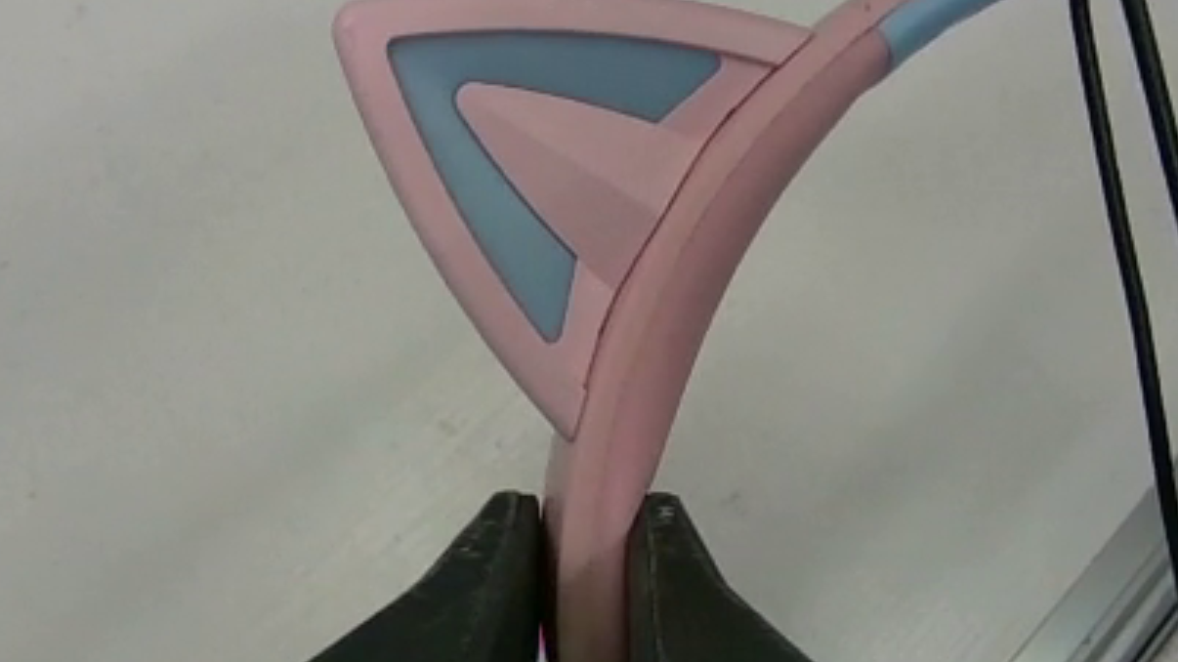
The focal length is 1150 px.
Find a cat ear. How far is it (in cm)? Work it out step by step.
Location: (540, 121)
Edge pixels: (335, 27), (660, 219)
Size in pixels = sqrt((660 - 335)^2 + (219 - 27)^2) = 377 px
True size: about 4.2 cm
Distance = focal length * true size / size in pixels = 1150 * 4.2 / 377 = 12.8 cm
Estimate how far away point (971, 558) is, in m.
0.439
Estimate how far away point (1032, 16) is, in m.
0.531
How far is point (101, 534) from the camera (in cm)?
39.4
